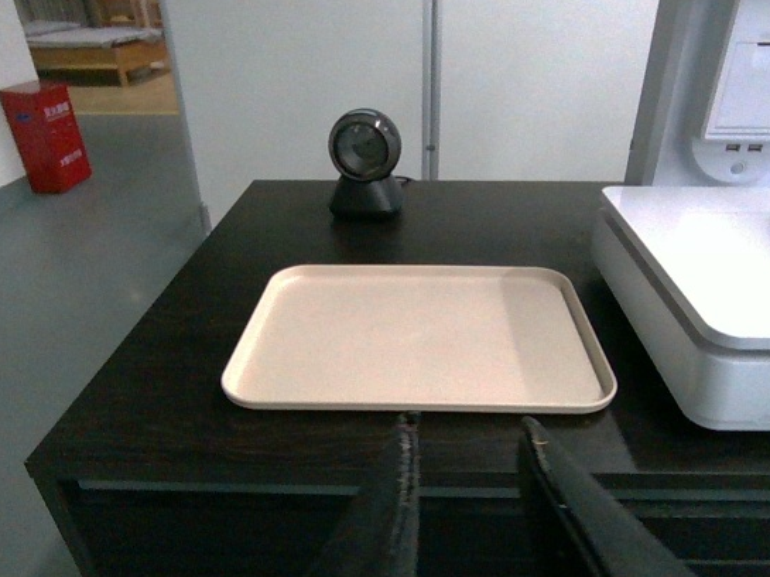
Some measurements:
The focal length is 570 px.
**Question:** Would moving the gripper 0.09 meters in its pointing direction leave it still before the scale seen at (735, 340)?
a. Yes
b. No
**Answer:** a

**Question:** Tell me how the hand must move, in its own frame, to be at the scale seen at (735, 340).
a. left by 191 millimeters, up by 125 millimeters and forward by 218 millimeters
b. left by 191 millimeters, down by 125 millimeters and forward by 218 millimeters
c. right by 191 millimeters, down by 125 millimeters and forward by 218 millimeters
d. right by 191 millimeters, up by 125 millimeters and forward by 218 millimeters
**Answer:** c

